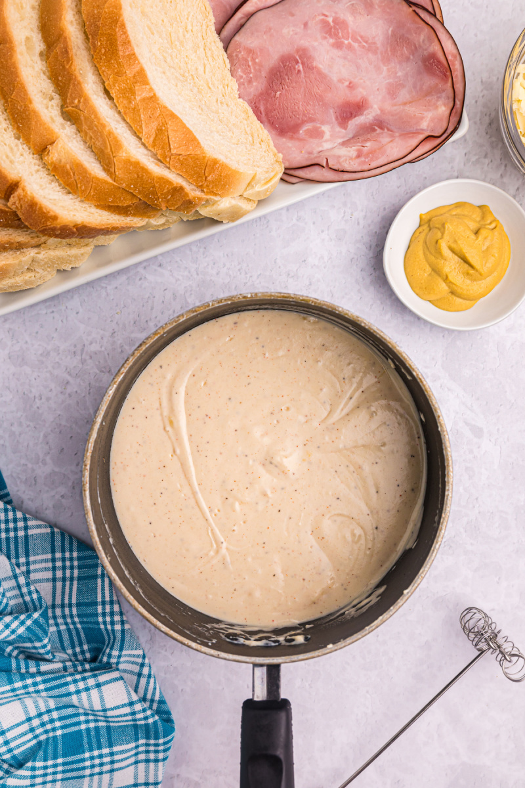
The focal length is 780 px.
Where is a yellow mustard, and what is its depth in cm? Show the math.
Location: (457, 255)
Opposite edges: (425, 300), (489, 209)
Apparent span = sqrt((489 - 425)^2 + (300 - 209)^2) = 111 px
Physical span: about 6.0 cm
Distance = focal length * physical span / apparent span = 780 * 6.0 / 111 = 42.2 cm
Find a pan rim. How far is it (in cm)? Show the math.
Location: (277, 300)
Opposite edges: (243, 294), (289, 659)
Apparent span = sqrt((289 - 243)^2 + (659 - 294)^2) = 368 px
Physical span: about 17.3 cm
Distance = focal length * physical span / apparent span = 780 * 17.3 / 368 = 36.7 cm
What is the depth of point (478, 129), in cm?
44.4
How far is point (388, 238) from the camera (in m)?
0.429
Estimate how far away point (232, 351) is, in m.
0.397
